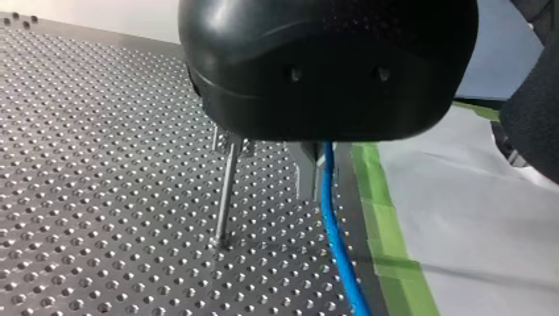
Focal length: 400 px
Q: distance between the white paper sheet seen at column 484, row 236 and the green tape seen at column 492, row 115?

approximately 410mm

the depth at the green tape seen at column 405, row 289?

approximately 380mm

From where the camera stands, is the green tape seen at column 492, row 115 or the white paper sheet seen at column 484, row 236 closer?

the white paper sheet

